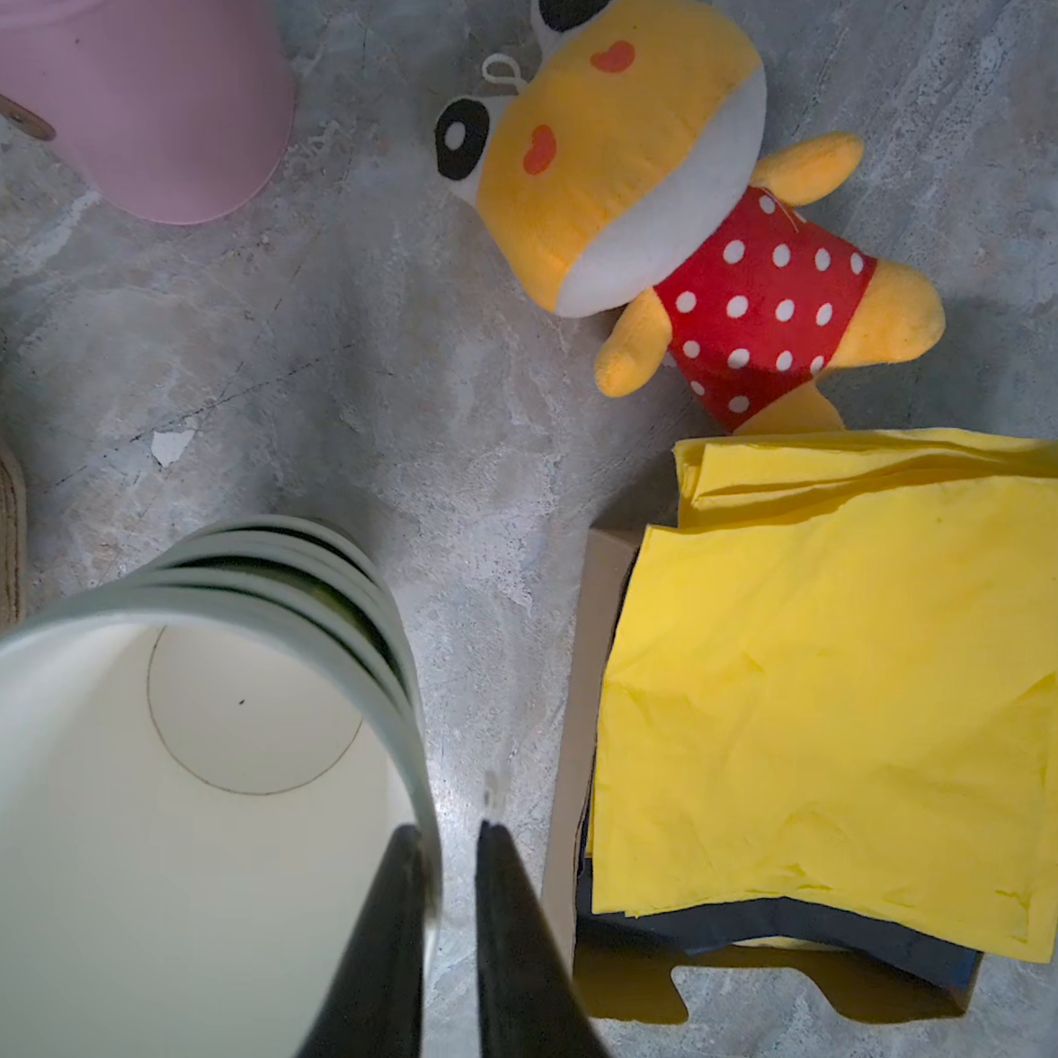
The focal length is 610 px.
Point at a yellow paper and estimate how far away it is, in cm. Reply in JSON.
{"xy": [864, 658], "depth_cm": 26.8}
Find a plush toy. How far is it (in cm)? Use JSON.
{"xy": [617, 182], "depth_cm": 21.9}
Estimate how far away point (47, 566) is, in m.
0.283
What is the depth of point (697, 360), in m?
0.264
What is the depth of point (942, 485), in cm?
23.3
